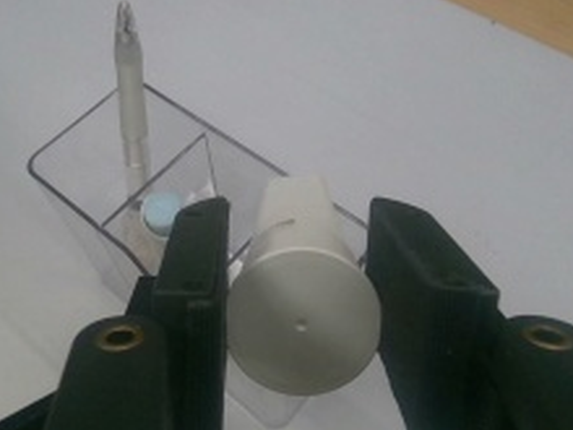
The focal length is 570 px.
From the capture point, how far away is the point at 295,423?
0.27 m

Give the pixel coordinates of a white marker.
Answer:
(303, 293)

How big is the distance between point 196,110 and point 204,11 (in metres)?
0.10

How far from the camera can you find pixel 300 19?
414 millimetres

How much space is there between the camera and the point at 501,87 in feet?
1.24

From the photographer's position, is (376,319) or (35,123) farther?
(35,123)

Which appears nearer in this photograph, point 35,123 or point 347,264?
point 347,264

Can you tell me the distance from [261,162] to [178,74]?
0.20 meters

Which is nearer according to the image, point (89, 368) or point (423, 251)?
point (89, 368)

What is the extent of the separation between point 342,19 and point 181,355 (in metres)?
0.38

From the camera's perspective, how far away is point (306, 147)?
1.150ft

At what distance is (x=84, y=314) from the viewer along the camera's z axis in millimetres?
290

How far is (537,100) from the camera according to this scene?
372mm

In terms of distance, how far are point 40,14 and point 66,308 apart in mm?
250

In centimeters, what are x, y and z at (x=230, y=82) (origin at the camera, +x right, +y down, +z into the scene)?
(-3.8, -9.0, 38.0)

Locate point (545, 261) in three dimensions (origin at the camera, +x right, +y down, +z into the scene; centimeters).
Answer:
(13.6, 2.5, 31.2)

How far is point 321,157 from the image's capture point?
1.136 ft

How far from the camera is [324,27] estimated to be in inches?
16.12
